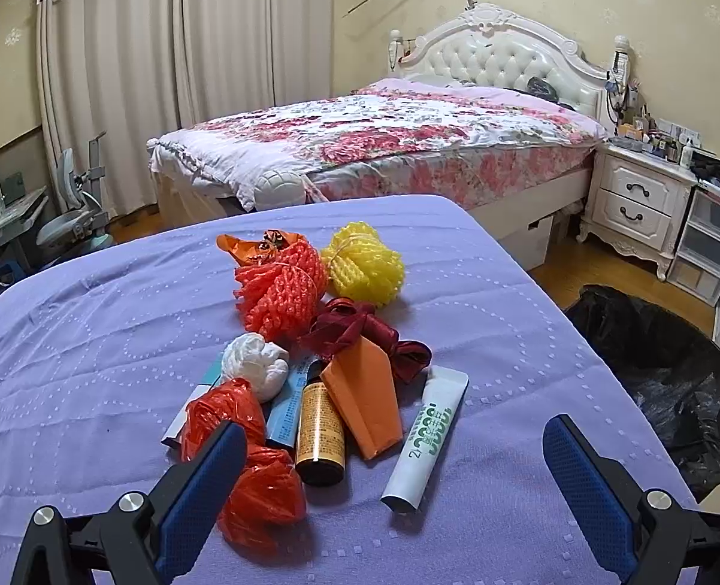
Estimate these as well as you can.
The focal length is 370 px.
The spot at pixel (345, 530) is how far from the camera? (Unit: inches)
6
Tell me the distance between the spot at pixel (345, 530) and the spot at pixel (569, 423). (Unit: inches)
4
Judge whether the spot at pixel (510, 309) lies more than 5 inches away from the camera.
Yes.
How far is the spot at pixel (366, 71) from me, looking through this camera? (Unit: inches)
118
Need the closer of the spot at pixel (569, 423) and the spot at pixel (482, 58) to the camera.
spot at pixel (569, 423)
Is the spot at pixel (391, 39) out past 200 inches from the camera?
No.
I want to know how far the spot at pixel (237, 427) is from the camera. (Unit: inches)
4
